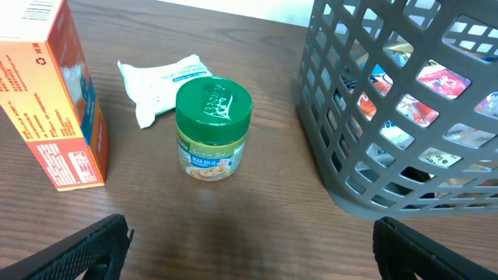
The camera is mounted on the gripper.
Q1. Find the true width of the green-lidded jar.
Options: 0.060 m | 0.104 m
A1. 0.060 m

Q2. How long do you think the green-lidded jar is?
Options: 0.178 m | 0.099 m
A2. 0.099 m

Q3. From this vantage point, how far off is the orange box?
Options: 0.092 m | 0.279 m | 0.160 m
A3. 0.160 m

Q4. What's the z-distance of the white wipes pack from the camera?
Options: 0.134 m | 0.288 m
A4. 0.288 m

Q5. How far away does the green-lidded jar sit from the point where this was shot?
Options: 0.399 m | 0.116 m | 0.215 m
A5. 0.215 m

